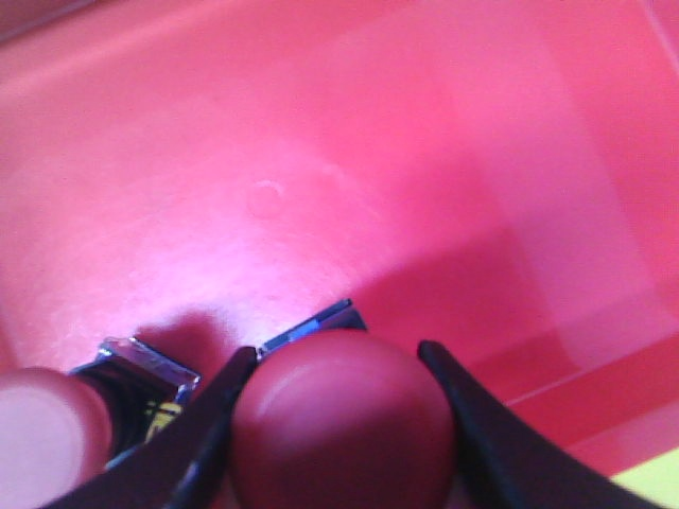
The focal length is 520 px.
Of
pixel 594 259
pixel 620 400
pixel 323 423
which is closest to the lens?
pixel 323 423

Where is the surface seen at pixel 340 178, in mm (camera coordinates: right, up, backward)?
(1, 26, -210)

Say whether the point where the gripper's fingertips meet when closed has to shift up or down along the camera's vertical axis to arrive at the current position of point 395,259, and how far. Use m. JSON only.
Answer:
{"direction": "up", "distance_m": 0.025}

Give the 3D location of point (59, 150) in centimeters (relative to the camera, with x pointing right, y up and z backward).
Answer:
(-11.2, 3.7, -21.4)

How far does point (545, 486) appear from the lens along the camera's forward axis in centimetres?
6.4

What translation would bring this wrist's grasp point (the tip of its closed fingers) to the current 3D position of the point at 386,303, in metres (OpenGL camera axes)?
(0.017, 0.008, -0.088)

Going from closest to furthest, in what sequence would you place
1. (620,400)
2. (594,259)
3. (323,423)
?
(323,423)
(620,400)
(594,259)

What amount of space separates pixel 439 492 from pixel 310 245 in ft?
0.44

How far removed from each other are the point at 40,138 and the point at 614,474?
24.3 cm

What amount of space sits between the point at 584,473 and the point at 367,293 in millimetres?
139

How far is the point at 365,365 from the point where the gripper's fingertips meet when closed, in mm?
34

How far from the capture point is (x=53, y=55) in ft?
0.71

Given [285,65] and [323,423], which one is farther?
[285,65]

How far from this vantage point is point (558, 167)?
20.8 centimetres

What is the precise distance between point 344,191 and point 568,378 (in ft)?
0.36

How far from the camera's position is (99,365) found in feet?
0.55

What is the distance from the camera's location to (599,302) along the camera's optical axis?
0.662ft

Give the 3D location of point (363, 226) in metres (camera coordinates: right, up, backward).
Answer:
(0.011, 0.006, -0.208)

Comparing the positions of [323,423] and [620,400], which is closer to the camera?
[323,423]

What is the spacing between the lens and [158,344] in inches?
8.07

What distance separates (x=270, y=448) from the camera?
81 millimetres

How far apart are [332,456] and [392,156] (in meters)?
0.15

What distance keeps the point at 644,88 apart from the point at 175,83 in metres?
0.19

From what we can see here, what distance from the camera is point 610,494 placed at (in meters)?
0.06

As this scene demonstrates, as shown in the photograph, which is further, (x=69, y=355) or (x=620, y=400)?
(x=69, y=355)

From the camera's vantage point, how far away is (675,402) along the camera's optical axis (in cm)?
16.8

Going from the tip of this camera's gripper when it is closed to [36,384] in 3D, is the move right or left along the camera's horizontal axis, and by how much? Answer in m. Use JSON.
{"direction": "left", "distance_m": 0.076}
